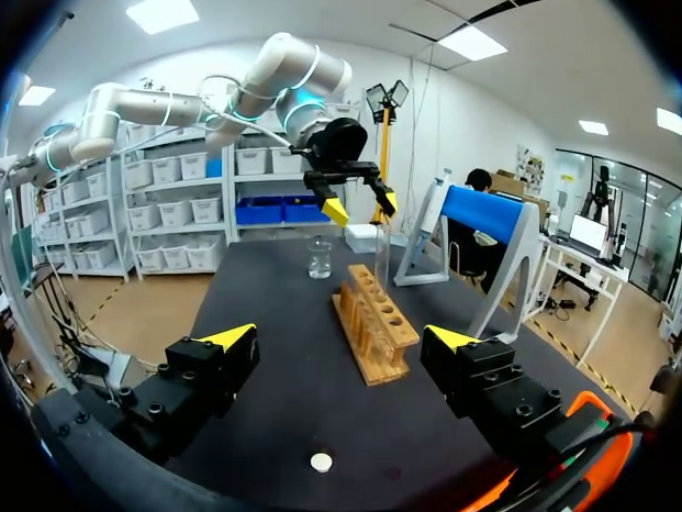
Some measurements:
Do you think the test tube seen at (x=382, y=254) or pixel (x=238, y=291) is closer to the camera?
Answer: The test tube seen at (x=382, y=254)
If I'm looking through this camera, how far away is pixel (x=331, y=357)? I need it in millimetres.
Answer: 354mm
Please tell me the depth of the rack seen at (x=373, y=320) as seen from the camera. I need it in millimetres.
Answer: 342mm
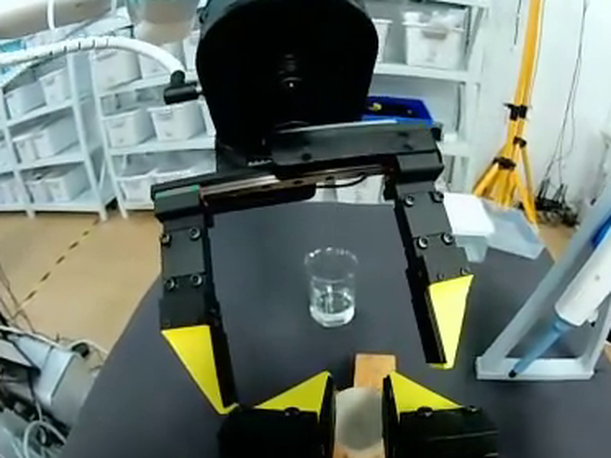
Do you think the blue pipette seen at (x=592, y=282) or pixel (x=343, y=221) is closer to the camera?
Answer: The blue pipette seen at (x=592, y=282)
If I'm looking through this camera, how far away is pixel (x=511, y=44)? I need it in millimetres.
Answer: 1721mm
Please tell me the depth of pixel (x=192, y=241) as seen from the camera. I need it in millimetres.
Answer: 142mm
